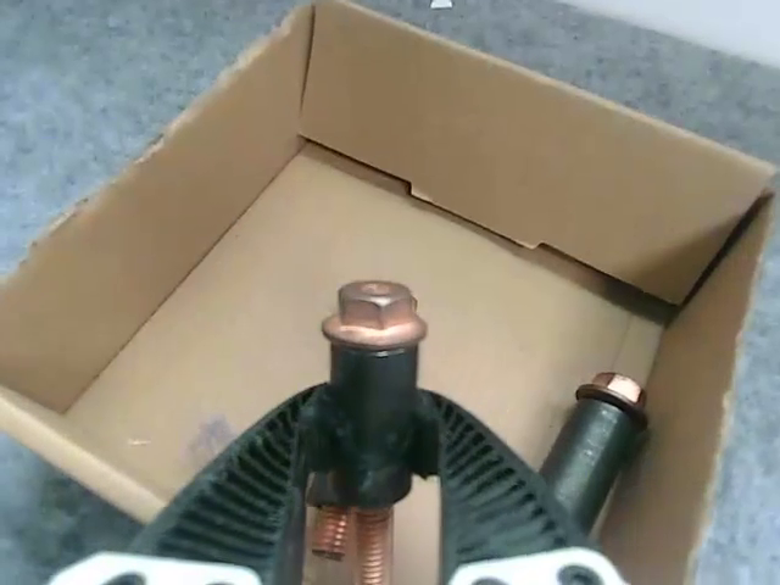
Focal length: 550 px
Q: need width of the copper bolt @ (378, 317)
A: 1.6 centimetres
